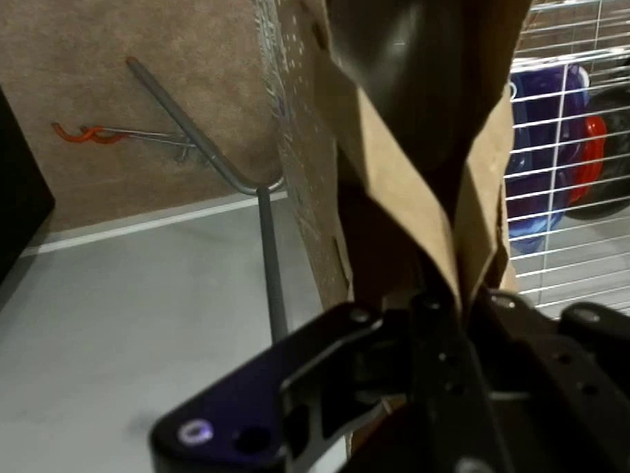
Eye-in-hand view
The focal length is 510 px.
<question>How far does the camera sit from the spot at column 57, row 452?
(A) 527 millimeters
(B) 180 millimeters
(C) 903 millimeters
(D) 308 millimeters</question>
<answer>C</answer>
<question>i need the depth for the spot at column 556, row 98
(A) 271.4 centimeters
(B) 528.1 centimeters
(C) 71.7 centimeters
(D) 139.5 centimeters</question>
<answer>C</answer>
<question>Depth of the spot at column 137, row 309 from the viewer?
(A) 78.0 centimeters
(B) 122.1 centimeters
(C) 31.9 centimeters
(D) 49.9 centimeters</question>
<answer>B</answer>
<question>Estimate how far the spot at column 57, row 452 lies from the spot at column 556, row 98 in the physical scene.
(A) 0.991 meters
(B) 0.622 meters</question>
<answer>A</answer>
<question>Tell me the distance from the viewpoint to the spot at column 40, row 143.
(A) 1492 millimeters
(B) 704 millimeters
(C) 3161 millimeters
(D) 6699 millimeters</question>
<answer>A</answer>
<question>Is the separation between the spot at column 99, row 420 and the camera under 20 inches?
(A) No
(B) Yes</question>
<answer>A</answer>
